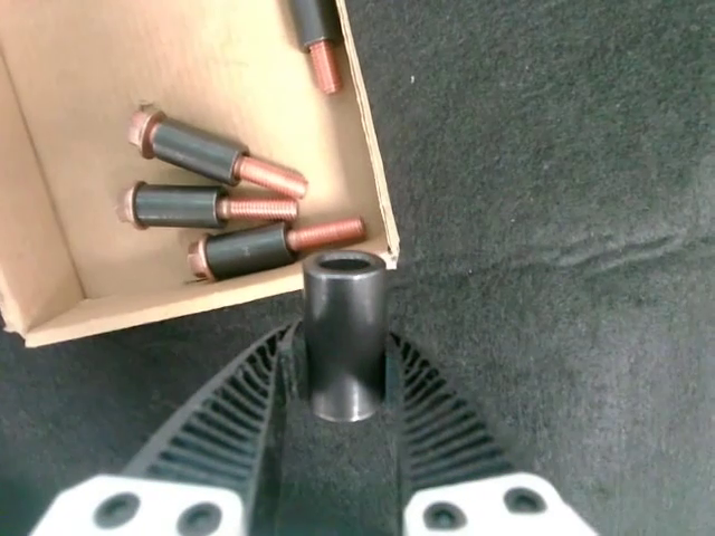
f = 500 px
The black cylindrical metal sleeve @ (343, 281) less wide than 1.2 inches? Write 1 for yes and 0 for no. 1
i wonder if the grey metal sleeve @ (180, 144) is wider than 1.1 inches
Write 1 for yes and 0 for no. 0
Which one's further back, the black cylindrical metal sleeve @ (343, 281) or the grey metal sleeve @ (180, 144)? That would be the grey metal sleeve.
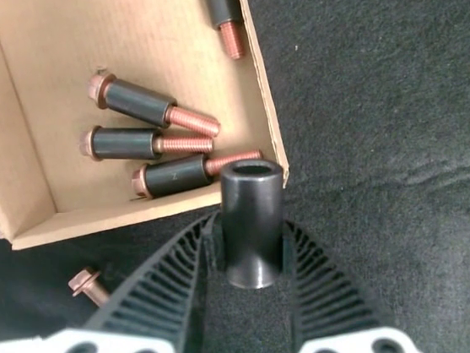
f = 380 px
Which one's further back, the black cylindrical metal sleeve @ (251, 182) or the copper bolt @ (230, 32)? That would be the copper bolt.
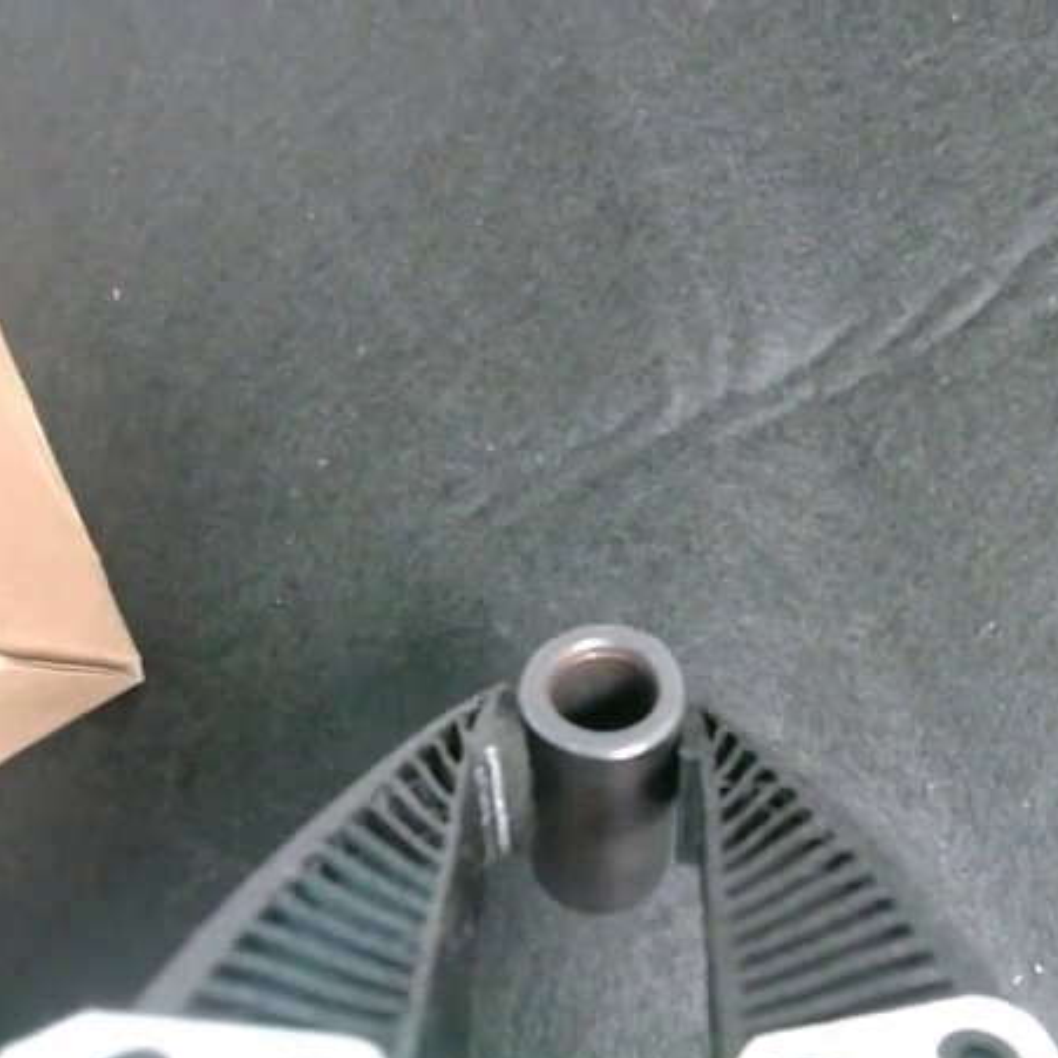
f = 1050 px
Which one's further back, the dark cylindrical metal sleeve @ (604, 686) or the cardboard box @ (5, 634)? That would be the cardboard box.
